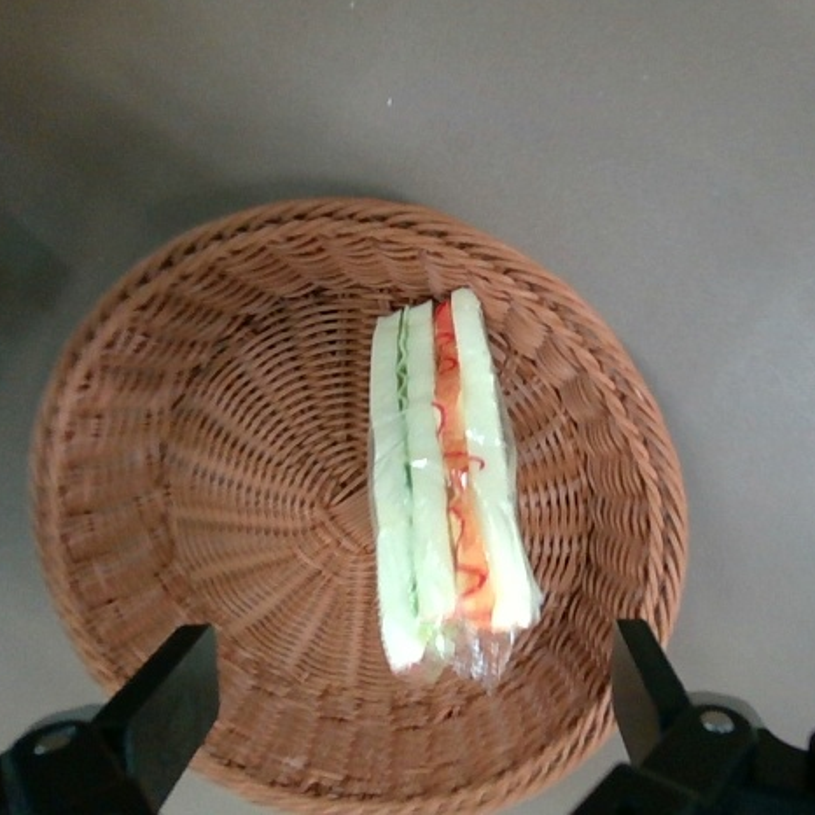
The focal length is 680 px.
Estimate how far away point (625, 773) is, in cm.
8.7
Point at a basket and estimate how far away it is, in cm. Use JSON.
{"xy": [172, 499], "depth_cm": 32.0}
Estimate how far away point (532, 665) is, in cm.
33.2
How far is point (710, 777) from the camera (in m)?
0.092
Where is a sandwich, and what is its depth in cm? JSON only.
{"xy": [441, 494], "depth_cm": 23.6}
